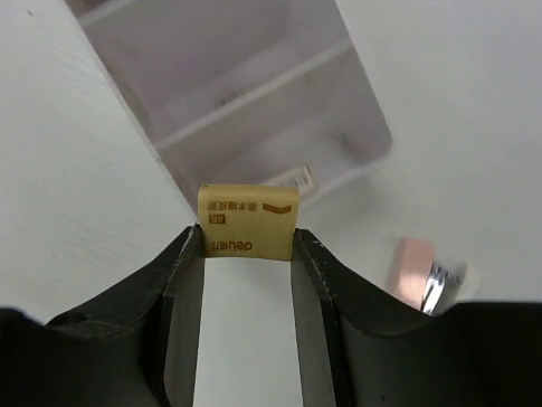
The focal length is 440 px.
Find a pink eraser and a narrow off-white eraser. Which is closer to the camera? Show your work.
Pink eraser: pixel (412, 262), depth ≈ 22.9 cm
Narrow off-white eraser: pixel (248, 221), depth ≈ 14.0 cm
Compare the depths: 14.0 < 22.9
Closer: narrow off-white eraser
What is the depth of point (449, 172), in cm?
25.5
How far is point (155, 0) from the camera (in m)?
0.171
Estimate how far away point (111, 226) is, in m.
0.266
